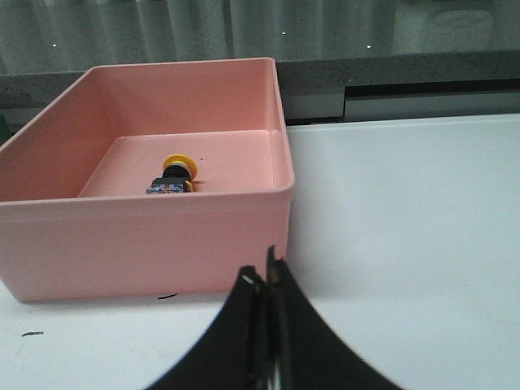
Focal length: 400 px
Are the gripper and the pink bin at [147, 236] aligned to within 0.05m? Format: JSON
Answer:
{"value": false}
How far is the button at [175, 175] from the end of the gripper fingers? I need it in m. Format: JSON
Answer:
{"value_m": 0.321}
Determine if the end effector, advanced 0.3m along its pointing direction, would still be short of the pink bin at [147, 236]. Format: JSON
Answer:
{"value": false}
